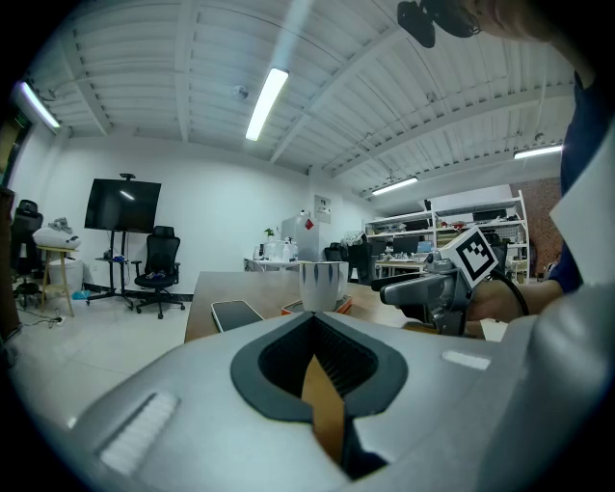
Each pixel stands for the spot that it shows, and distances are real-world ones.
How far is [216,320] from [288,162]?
11.600 feet

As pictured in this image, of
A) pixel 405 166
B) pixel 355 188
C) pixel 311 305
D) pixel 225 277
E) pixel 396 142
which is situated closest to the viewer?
pixel 311 305

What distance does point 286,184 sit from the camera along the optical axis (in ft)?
9.86

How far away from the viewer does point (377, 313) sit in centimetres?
29.9

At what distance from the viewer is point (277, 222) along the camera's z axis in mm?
2839

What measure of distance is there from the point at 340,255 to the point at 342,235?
155.1cm

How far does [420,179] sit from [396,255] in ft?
6.88

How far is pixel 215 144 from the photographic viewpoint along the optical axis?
2.16 m

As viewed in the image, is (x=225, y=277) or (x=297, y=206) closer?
(x=225, y=277)

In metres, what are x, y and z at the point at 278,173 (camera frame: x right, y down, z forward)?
(-0.634, -1.566, 2.904)

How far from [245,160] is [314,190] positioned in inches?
64.93

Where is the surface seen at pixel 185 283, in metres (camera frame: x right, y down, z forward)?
(-1.978, 0.611, 1.936)

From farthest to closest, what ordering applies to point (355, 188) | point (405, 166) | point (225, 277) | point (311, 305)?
point (355, 188) → point (405, 166) → point (225, 277) → point (311, 305)

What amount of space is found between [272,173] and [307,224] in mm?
1393

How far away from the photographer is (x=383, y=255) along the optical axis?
10.275ft

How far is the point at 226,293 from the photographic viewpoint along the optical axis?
15.64 inches

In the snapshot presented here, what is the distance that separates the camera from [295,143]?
2.49 meters

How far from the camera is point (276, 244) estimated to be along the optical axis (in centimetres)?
177.0

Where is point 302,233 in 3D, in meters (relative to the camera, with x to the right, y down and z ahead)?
(-0.091, -0.208, 2.490)

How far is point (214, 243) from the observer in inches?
87.14

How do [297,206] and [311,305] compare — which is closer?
[311,305]

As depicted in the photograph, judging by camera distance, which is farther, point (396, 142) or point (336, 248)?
point (336, 248)

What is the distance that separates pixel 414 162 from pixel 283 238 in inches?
132.97
